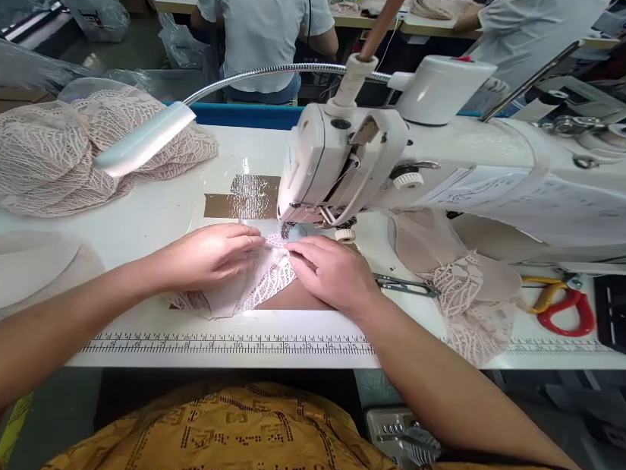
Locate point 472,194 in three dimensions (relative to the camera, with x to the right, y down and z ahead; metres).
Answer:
(0.115, -0.040, 0.206)

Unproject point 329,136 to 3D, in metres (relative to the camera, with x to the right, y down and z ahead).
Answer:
(0.009, -0.081, 0.152)

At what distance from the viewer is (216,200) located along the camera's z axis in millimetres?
350

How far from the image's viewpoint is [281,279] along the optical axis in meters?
0.30

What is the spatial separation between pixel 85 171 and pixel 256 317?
33.2 centimetres

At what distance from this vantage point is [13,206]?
22.8 centimetres

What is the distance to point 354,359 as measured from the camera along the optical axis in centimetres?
27.7

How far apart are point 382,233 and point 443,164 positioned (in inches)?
8.96

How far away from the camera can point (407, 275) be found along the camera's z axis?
0.36 metres

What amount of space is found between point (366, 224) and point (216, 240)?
0.25 m

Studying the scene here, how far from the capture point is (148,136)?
0.374 feet

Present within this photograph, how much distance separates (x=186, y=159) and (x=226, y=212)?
13.6 cm

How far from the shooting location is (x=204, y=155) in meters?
0.37

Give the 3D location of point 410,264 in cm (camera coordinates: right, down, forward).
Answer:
(13.0, 5.3, 36.8)

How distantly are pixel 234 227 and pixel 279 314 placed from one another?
0.483 feet

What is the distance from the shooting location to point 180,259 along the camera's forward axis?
0.20m

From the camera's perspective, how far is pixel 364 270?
0.930ft
